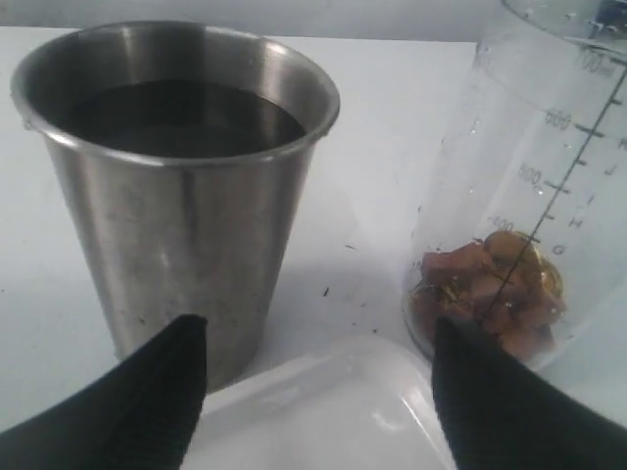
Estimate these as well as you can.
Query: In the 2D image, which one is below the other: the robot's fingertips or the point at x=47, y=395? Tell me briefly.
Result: In the 2D image, the point at x=47, y=395 is below the robot's fingertips.
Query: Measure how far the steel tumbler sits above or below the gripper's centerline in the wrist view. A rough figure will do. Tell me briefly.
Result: Should be 3 cm up.
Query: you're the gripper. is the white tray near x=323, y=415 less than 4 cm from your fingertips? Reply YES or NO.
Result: NO.
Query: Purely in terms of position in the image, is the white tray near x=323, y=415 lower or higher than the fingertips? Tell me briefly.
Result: The white tray near x=323, y=415 is lower in the image.
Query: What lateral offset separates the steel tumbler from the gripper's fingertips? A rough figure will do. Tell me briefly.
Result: For the steel tumbler: 3 cm to the left.
